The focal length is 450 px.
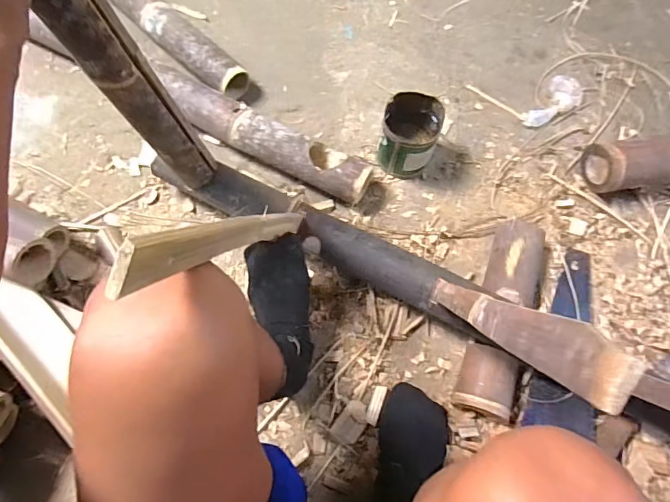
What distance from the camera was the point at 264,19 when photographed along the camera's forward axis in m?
0.914

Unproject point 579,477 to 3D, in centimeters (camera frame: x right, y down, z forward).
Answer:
(12.1, 11.2, 22.1)

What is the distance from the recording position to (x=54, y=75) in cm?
87.2

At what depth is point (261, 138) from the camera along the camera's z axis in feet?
2.472

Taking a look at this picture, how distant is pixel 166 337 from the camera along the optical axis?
0.783 feet

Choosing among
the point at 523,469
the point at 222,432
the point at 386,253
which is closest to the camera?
the point at 523,469

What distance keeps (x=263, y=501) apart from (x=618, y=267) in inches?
27.39

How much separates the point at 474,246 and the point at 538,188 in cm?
16.4

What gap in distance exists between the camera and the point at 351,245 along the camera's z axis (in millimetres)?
671

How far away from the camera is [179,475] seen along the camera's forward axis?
0.264 meters

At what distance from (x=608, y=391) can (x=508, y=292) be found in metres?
0.552

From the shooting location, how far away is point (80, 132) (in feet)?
2.733

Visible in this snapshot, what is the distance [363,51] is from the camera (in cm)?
89.2

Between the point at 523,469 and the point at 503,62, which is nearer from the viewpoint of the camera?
the point at 523,469

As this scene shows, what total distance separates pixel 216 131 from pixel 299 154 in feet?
0.533

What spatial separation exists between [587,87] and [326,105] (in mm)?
500

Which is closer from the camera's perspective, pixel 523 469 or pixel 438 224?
pixel 523 469

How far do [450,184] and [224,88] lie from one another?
17.22 inches

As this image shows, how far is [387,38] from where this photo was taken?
903 millimetres

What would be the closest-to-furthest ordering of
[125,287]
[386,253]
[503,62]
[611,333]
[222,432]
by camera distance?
[125,287]
[222,432]
[386,253]
[611,333]
[503,62]

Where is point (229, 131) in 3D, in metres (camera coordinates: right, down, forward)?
(-0.181, -0.206, 0.771)

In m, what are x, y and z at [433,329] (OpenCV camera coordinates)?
(0.159, 0.127, 0.728)

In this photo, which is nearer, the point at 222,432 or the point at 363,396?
the point at 222,432
